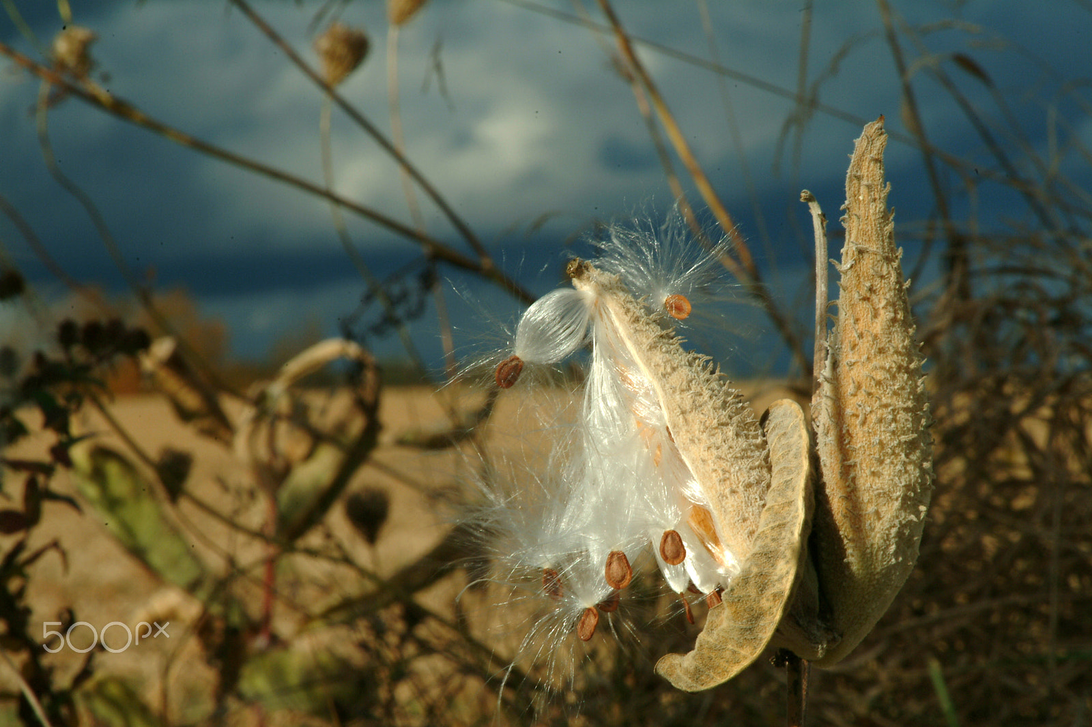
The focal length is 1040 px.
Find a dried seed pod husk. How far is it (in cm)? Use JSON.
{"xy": [867, 418], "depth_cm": 18.9}
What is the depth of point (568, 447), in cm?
24.8
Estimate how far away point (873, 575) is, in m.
0.194
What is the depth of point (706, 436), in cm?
20.1
